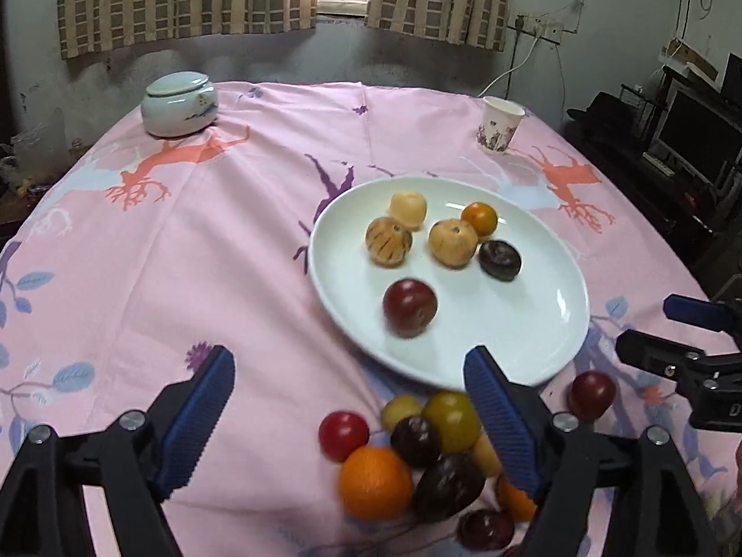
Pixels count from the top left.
Ignore everything else; how wide is the dark brownish tomato seen at (410, 303), in cm?

3.9 cm

Depth of the white oval plate from the viewer, in cm?

28.0 cm

If I'm looking through this camera, how far away is the dark brownish tomato seen at (410, 303), in cm?

24.5 cm

